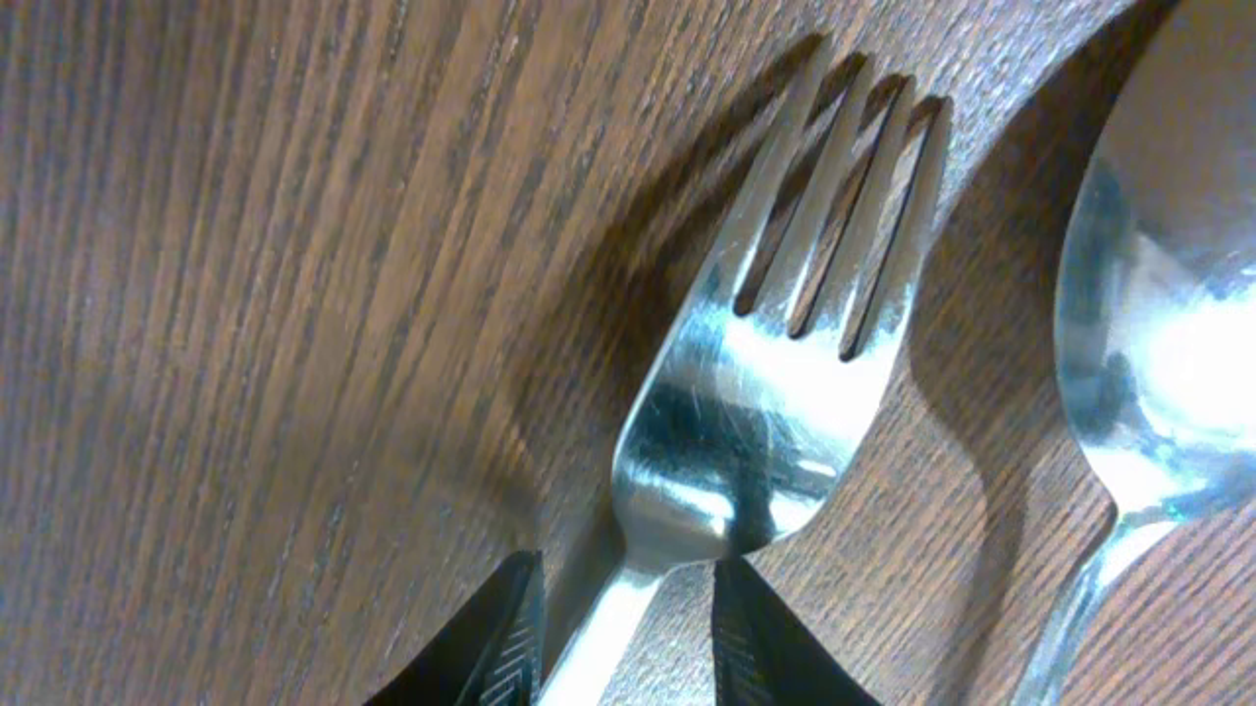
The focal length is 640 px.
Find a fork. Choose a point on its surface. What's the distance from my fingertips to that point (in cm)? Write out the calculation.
Where the fingertips would meet: pixel (621, 584), depth ≈ 9.5 cm
Fork: pixel (756, 403), depth ≈ 8.5 cm
Ahead = object depth − fingertip depth = 8.5 − 9.5 = -1.0 cm
Right of the fingertips ≈ 1.8 cm
Down from the fingertips ≈ -2.8 cm
Total distance = √(ahead² + right² + down²) = √((-1.0)² + 1.8² + (-2.8)²) = 3.5 cm
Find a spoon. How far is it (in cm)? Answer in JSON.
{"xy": [1158, 263], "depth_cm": 8.0}
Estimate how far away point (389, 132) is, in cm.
7.8
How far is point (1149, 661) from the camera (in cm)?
10.7
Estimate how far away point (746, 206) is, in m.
0.080
